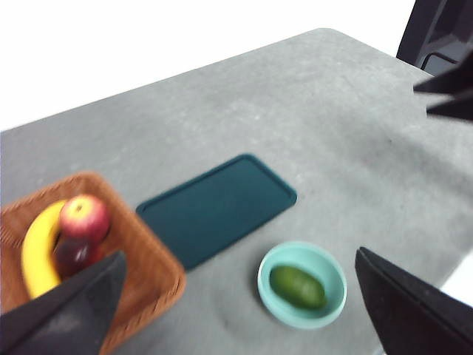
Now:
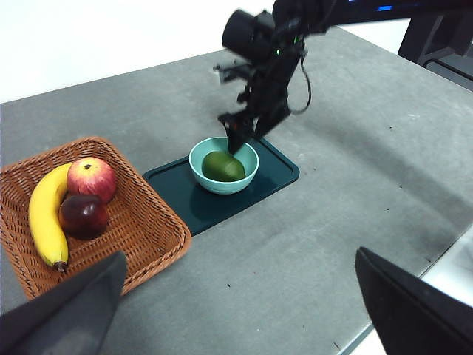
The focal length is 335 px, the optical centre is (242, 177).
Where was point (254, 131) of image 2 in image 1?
moved
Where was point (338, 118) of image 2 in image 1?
[336, 133]
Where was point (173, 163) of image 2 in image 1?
[167, 193]
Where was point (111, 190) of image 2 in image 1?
[104, 229]
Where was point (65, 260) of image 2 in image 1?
hidden
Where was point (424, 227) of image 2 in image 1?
[426, 251]
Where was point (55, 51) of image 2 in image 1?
[45, 78]
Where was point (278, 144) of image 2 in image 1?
[275, 165]
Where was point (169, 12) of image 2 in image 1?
[160, 31]
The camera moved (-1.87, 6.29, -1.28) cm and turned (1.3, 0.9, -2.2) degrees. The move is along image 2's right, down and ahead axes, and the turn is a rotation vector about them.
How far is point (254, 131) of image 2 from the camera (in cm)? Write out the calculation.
Same point in image 1: it moved, so can't triangulate
Estimated depth ≈ 57.7 cm
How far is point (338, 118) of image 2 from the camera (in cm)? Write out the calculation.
Same point in image 1: (336, 133)
Lens distortion: small
Without the rotation = (336, 133) rotated by (-1.3, -0.9, 2.2) degrees = (332, 144)
Shift in y = 144 - 118 = 26 px
Pixels from centre = 144 - 177 = -33 px
Depth = (focal length × move down - pixels from centre × move ahead) / shift = (335 × 6.29 - (-33) × (-1.28)) / 26 = (2107.15 - 42.24) / 26 = 2064.91 / 26 = 79.4 cm
